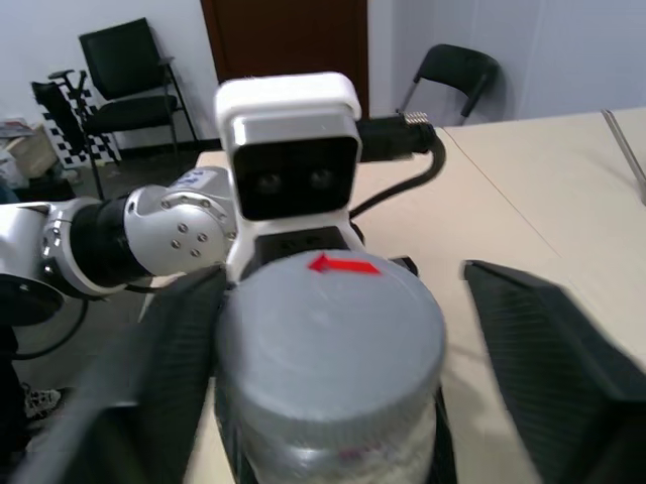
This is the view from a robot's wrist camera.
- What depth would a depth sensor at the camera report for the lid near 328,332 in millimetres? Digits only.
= 77
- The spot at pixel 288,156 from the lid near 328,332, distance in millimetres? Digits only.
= 66
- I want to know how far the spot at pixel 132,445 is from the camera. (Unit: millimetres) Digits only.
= 57
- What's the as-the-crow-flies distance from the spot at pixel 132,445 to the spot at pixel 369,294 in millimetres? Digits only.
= 51
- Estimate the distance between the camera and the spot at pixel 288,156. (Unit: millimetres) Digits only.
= 125
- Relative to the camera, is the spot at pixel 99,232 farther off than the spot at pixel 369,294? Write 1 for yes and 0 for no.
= 1
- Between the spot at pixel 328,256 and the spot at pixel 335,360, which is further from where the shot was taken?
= spot at pixel 328,256
